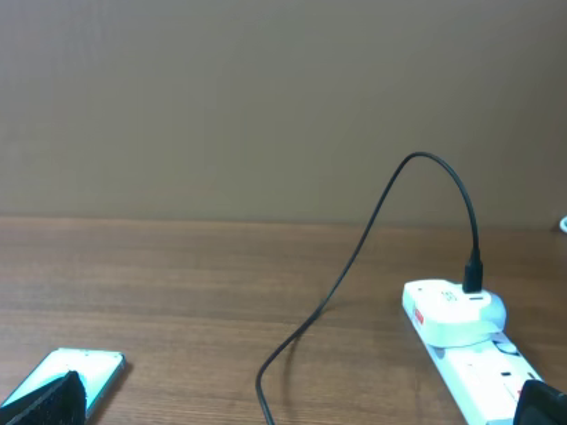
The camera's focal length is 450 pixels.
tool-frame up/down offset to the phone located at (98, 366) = down by 0.18 m
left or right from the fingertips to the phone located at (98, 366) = left
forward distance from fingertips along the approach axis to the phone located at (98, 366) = 0.21 m
